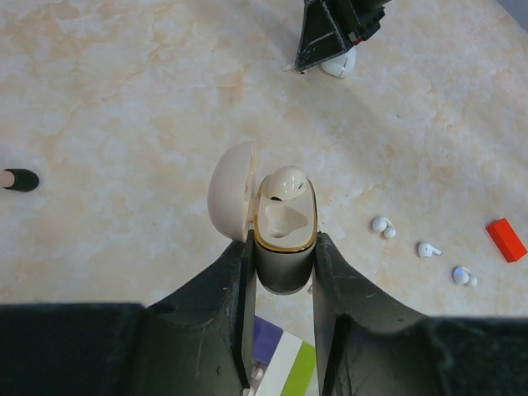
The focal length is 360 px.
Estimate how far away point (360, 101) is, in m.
0.468
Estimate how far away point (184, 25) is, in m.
0.428
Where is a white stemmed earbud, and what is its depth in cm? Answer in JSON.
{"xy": [382, 225], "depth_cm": 39.8}
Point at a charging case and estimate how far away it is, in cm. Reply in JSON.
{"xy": [283, 220], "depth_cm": 12.8}
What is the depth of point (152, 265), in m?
0.328
